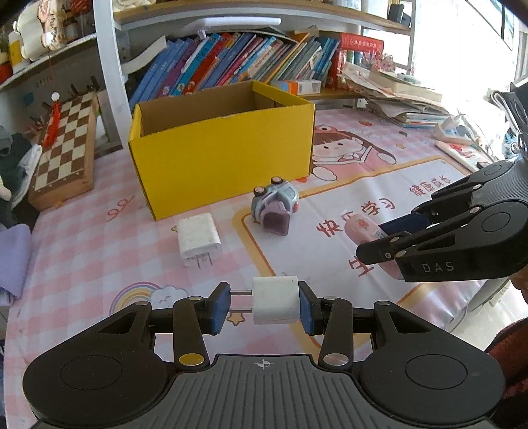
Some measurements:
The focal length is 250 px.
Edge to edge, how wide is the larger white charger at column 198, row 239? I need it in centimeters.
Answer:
Roughly 4.4 cm
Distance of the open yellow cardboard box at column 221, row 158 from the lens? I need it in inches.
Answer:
Roughly 11.5 in
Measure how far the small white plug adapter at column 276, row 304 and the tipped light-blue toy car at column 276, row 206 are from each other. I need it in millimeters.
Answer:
Roughly 156 mm
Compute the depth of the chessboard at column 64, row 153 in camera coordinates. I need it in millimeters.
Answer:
Roughly 347 mm
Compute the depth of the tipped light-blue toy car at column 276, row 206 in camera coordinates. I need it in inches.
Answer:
Roughly 10.7 in
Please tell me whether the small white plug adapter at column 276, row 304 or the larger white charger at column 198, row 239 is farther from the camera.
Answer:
The larger white charger
